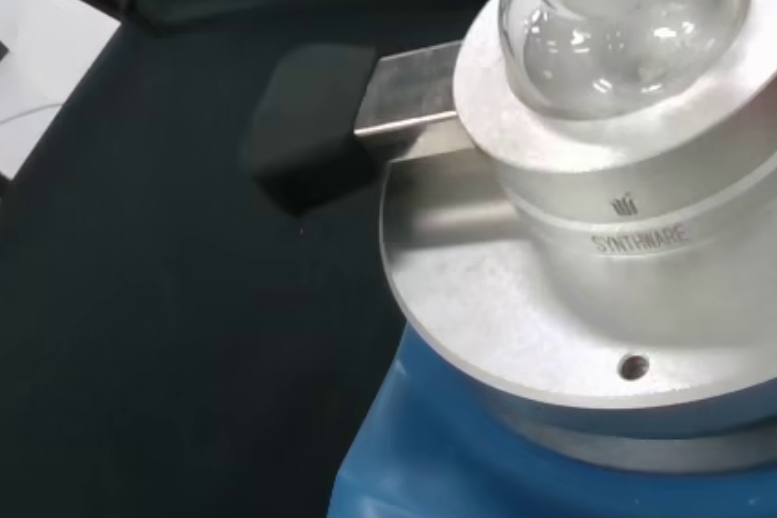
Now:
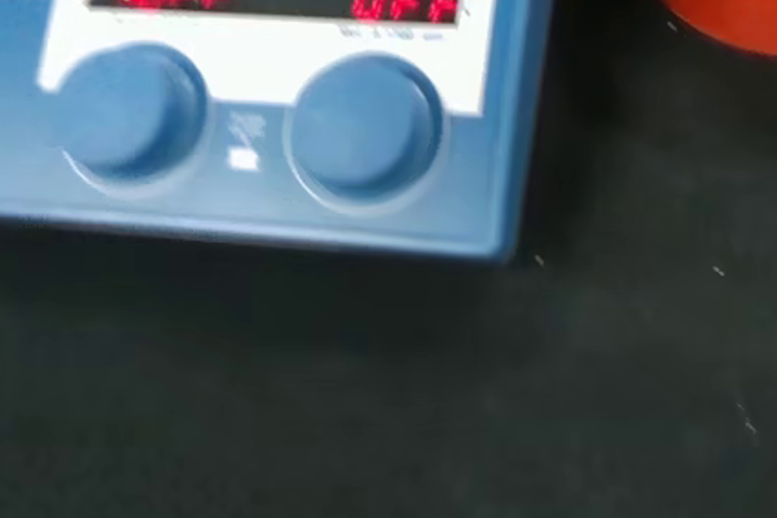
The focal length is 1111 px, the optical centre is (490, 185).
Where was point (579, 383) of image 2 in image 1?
out of view
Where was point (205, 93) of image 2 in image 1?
out of view
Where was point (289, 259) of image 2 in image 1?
out of view
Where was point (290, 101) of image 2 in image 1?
out of view
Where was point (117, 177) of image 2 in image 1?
out of view
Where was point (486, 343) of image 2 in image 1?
out of view
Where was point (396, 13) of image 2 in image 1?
out of view
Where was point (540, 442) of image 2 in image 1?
out of view
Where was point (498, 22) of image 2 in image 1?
out of view
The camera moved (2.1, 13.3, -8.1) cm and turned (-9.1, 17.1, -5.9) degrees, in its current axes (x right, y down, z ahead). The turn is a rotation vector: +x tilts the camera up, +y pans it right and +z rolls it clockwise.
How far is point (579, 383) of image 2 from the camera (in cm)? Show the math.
In image 1: out of view, so can't triangulate
Depth by eye ≈ 27.4 cm
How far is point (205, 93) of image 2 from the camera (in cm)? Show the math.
In image 1: out of view, so can't triangulate
Depth by eye ≈ 28.1 cm
